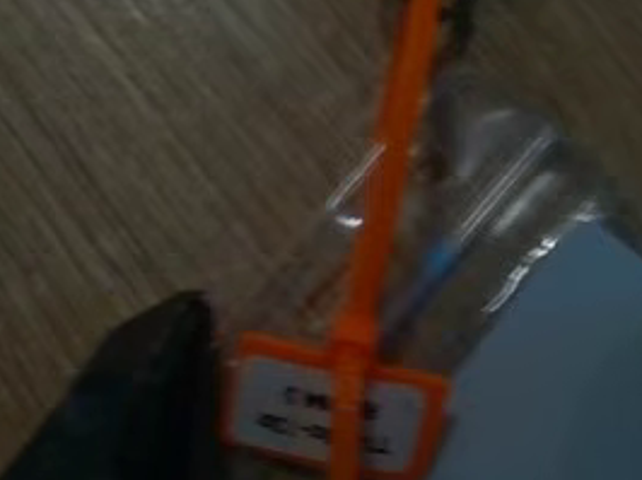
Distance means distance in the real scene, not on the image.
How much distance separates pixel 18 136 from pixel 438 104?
5.0 cm

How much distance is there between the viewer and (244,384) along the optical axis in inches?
4.18

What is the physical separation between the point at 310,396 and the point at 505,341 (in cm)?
2.2

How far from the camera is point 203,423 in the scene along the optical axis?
109 mm

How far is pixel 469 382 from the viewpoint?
0.105 metres

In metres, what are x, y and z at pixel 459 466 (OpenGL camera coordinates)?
(0.015, -0.024, -0.104)

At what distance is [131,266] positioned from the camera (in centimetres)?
11.5

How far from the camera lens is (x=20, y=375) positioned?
0.375ft

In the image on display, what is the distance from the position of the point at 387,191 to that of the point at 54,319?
0.139ft

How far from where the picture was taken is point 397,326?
111mm

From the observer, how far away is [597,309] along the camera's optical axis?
0.105 m

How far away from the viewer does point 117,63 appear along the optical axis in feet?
0.383

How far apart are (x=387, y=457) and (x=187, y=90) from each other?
49 millimetres

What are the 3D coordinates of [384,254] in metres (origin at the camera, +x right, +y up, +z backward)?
(0.007, -0.002, -0.106)

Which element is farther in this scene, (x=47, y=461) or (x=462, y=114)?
(x=462, y=114)

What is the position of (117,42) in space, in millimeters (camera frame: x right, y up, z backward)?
(-24, 24, -117)

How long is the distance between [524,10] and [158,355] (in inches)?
2.28

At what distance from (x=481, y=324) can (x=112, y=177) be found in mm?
47

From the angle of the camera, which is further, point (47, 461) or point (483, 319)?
point (483, 319)

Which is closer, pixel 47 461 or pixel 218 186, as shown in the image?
pixel 47 461

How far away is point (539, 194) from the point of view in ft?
0.365
